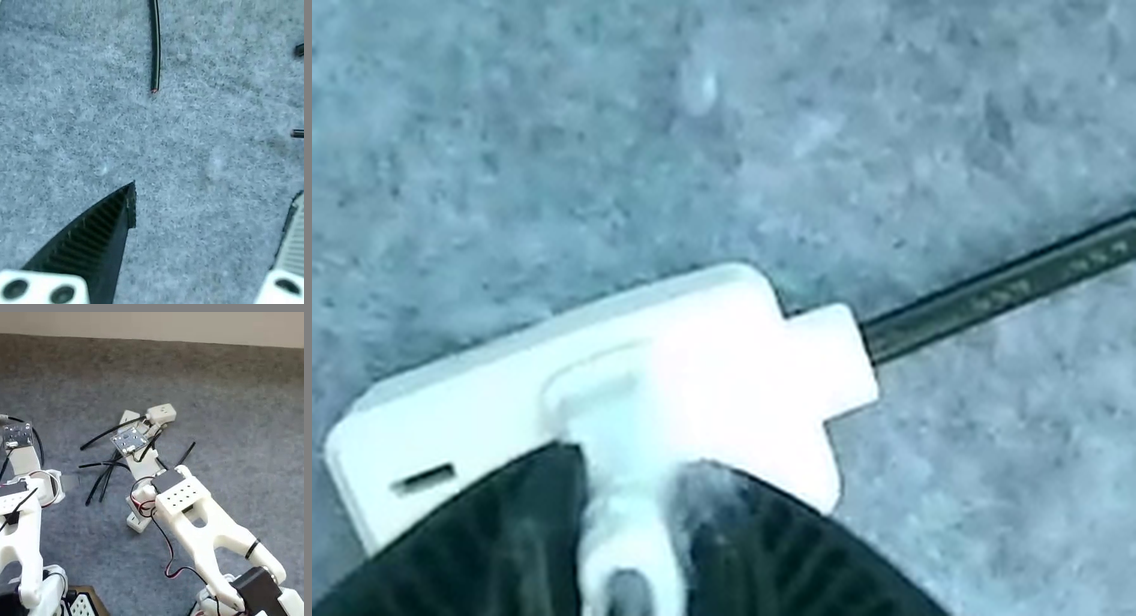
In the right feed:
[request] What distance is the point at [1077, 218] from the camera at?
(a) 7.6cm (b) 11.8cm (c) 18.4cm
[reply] b
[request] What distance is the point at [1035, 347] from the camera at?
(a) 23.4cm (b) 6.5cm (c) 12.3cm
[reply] c
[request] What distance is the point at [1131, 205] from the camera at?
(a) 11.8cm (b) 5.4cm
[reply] a
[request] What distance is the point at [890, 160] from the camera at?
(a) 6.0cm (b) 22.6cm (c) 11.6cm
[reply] c
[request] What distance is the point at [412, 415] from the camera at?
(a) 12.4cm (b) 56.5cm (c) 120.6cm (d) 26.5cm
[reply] a
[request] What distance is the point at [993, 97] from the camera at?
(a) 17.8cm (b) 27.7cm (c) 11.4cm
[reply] c
